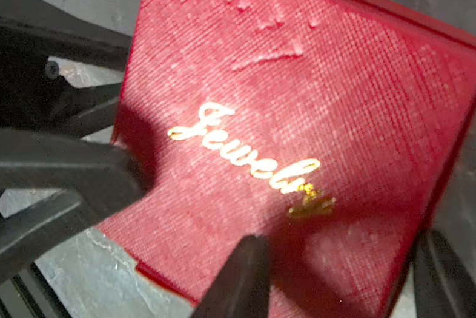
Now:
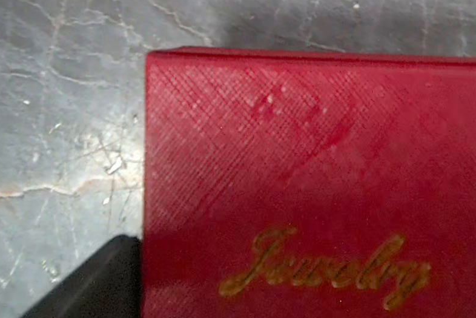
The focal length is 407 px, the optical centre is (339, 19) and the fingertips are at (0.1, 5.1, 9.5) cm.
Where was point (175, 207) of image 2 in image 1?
[152, 51]
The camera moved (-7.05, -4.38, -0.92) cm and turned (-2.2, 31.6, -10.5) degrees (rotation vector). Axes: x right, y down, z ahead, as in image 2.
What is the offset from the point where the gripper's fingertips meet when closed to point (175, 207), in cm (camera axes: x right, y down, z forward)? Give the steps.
Match in image 1: (152, 51)
Lens distortion: small
Corrected for the turn = (152, 51) rotated by (2.2, -31.6, 10.5) degrees = (-273, -36)
Disparity in x = -273 - 175 = -448 px
Pixels from centre = -273 - 339 = -612 px
Depth = (focal length × move right - pixels from centre × move ahead) / disparity = (407 × (-7.05) - (-612) × (-0.92)) / (-448) = (-2869.35 - 563.04) / (-448) = -3432.39 / (-448) = 7.7 cm
Right of the camera ≈ -3.1 cm
Down from the camera ≈ 3.3 cm
From the fingertips = (right, down, depth) - fingertips = (-3.1, 3.3, 7.7) - (0.1, 5.1, 9.5) = (-3.2, -1.8, -1.8) cm
Between the fingers? no
